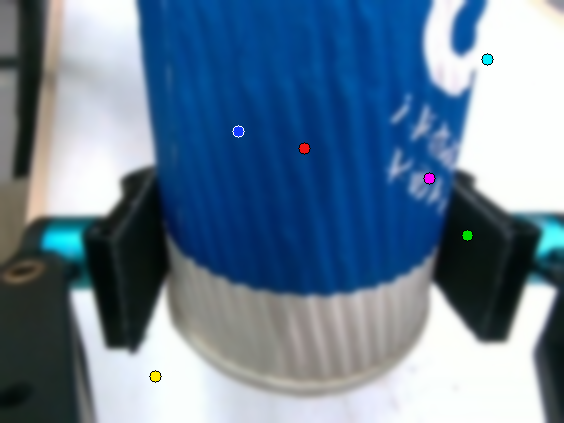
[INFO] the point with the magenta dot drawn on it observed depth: 7.5 centimeters.
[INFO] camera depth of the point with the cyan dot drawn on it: 37.6 centimeters.
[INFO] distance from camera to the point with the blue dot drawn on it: 6.4 centimeters.
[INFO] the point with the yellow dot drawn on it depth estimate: 17.9 centimeters.
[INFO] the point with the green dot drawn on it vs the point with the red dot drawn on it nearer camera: The point with the red dot drawn on it.
